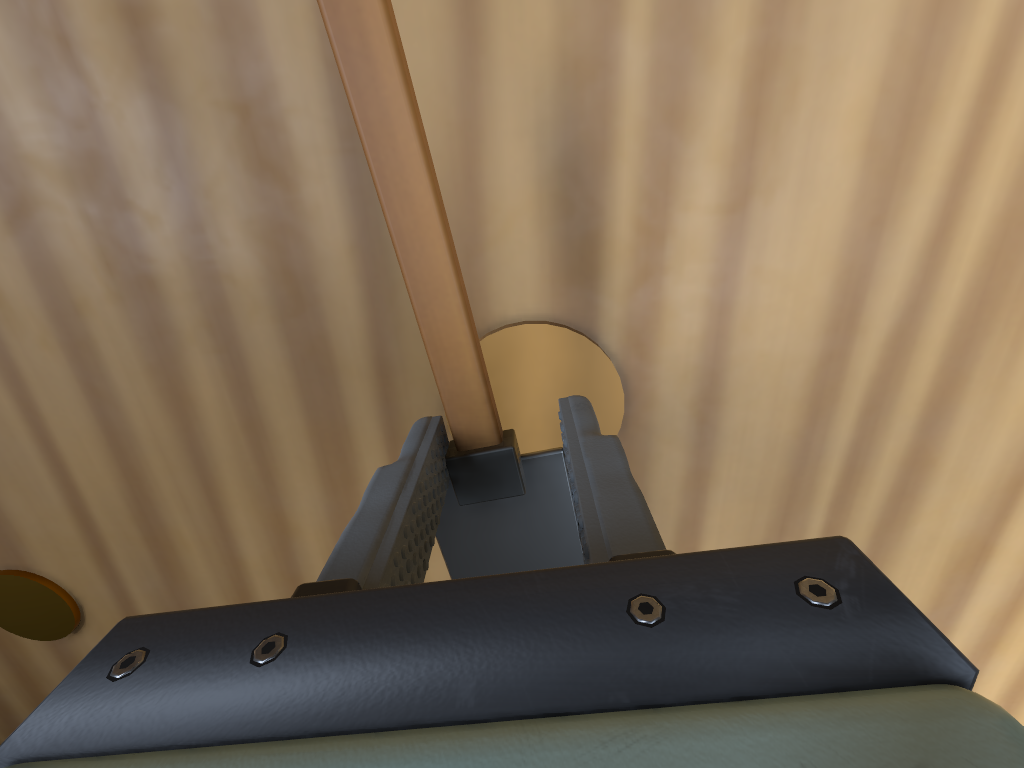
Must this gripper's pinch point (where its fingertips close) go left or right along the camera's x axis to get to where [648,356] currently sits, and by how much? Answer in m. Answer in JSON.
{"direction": "right", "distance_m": 0.069}

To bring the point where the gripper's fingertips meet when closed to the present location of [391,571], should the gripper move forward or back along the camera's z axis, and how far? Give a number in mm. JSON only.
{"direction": "back", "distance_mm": 63}

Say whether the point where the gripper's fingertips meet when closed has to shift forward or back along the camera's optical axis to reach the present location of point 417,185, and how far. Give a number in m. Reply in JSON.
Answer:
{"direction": "back", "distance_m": 0.039}

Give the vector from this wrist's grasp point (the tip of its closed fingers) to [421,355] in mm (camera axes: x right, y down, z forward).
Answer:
(-42, -31, 58)

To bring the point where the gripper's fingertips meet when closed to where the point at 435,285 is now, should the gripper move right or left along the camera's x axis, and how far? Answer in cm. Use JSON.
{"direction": "left", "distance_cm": 1.9}

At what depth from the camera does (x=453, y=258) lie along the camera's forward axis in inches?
4.77

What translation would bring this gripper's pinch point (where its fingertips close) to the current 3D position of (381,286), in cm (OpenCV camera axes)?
(-5.7, -6.2, 4.5)

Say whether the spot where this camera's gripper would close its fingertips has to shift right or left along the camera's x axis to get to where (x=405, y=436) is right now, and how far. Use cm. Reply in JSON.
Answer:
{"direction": "left", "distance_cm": 5.4}

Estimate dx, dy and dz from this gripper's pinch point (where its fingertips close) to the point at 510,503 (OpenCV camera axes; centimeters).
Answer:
(0.2, 2.8, 0.7)

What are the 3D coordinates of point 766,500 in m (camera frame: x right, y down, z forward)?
(0.143, 0.066, 0.241)

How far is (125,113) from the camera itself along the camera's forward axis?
0.564 ft

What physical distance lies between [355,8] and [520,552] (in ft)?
0.56

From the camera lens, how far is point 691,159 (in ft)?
0.58

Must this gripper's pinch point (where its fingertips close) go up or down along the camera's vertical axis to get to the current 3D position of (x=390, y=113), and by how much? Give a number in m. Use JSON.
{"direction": "up", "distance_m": 0.084}

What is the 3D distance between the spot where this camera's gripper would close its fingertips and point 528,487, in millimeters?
23

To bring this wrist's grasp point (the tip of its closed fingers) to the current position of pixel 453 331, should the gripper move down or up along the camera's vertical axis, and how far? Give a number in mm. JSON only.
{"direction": "up", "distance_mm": 32}

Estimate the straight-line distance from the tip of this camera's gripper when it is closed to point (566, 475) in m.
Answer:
0.03

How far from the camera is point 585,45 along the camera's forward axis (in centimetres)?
16.1
